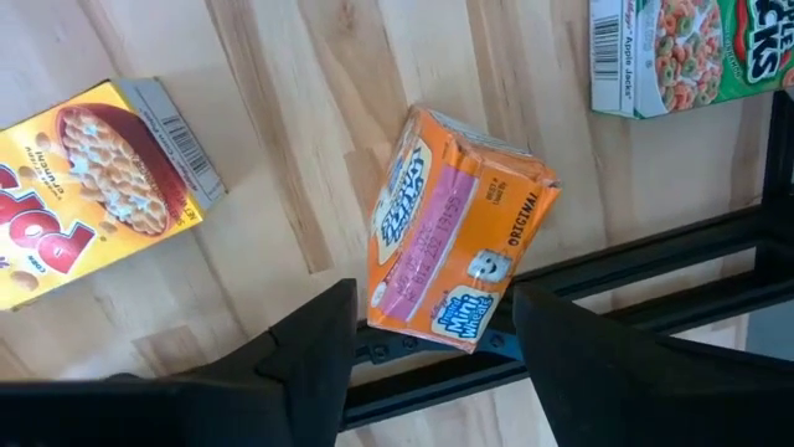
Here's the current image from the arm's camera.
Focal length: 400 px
Compared with the fingertips, the yellow cereal box at (86, 186) sits off to the side by 0.156 m to the left.
The green box at (682, 50) is located 0.187 m from the end effector's fingertips.
Ignoring sideways offset, the yellow cereal box at (86, 186) is ahead of the fingertips along the gripper's pointing direction by 0.083 m.
